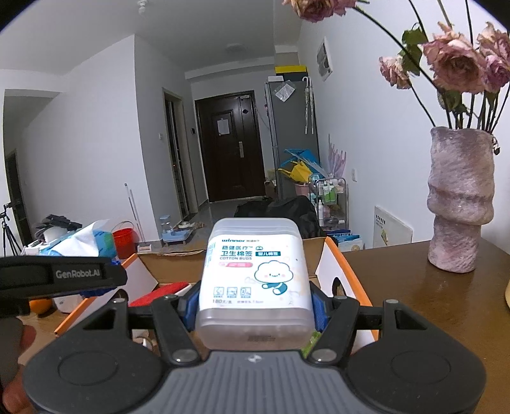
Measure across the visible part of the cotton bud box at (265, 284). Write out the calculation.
Real span ≈ 5.4 cm
Edges: (201, 284), (309, 284)
Apparent span = 309 - 201 = 108 px
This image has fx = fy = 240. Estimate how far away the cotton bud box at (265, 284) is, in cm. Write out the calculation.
Depth = focal length · real span / apparent span = 240 · 5.4 / 108 = 12.0 cm
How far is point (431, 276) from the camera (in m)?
0.313
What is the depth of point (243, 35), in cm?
258.5
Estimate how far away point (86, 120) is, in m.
2.170
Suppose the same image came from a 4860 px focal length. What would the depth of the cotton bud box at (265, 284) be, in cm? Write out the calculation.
Depth = focal length · real span / apparent span = 4860 · 5.4 / 108 = 243.0 cm
